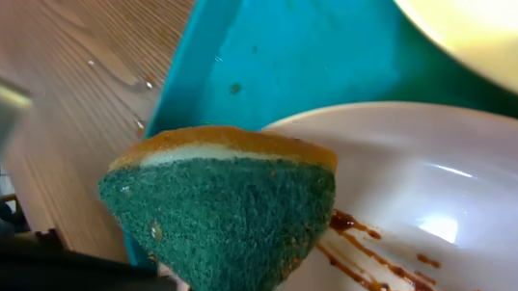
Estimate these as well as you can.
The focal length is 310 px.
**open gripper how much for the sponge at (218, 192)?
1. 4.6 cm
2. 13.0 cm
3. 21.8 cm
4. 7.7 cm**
1

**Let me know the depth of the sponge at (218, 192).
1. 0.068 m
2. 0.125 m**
1

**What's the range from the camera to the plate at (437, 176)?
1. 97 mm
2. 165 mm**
1

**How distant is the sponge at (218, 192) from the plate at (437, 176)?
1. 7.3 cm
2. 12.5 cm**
1

